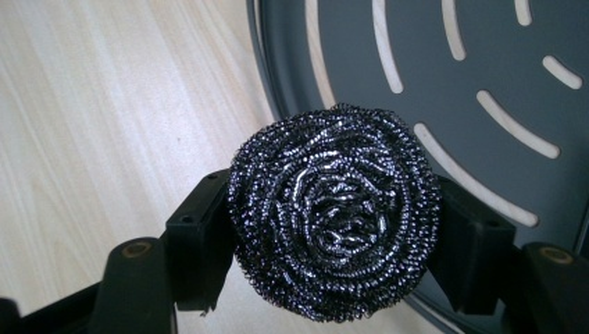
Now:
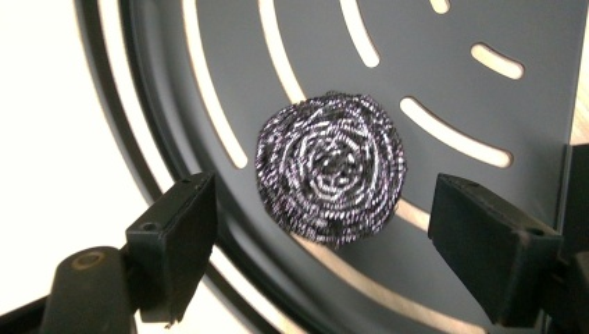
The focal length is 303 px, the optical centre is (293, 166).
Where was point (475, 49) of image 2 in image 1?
[546, 60]
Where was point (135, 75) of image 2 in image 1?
[253, 33]
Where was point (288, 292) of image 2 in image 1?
hidden
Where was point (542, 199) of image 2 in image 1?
[580, 189]
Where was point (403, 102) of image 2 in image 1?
[479, 93]
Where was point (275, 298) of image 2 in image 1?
hidden
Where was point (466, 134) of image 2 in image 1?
[526, 127]
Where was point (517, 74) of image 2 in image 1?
[576, 85]
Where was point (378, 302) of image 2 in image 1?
hidden
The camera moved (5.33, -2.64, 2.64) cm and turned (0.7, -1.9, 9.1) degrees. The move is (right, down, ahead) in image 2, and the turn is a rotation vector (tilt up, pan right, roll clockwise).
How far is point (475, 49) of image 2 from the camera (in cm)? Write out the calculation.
Match in image 1: (546, 60)
Lens distortion: small
Without the rotation = (546, 60) rotated by (-0.7, 1.9, -9.1) degrees = (542, 21)
Disparity in x = 542 - 475 = 67 px
Pixels from centre = 542 - 293 = 249 px
Depth = (focal length * move right - pixels from centre * move ahead) / disparity = (303 * 5.33 - 249 * 2.64) / 67 = (1614.99 - 657.36) / 67 = 957.63 / 67 = 14.3 cm
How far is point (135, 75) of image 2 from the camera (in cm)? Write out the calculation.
Match in image 1: (253, 33)
Lens distortion: small
Without the rotation = (253, 33) rotated by (-0.7, 1.9, -9.1) degrees = (243, 45)
Disparity in x = 243 - 135 = 108 px
Pixels from centre = 243 - 293 = -50 px
Depth = (focal length * move right - pixels from centre * move ahead) / disparity = (303 * 5.33 - (-50) * 2.64) / 108 = (1614.99 - (-132)) / 108 = 1746.99 / 108 = 16.2 cm
